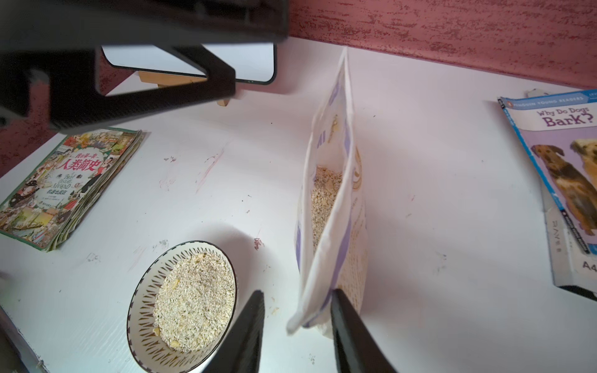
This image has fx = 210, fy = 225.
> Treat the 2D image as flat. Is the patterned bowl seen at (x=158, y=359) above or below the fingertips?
below
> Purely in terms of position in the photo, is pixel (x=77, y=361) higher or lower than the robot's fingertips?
lower
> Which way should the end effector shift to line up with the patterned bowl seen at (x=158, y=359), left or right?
left
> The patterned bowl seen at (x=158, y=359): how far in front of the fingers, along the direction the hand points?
approx. 45 mm
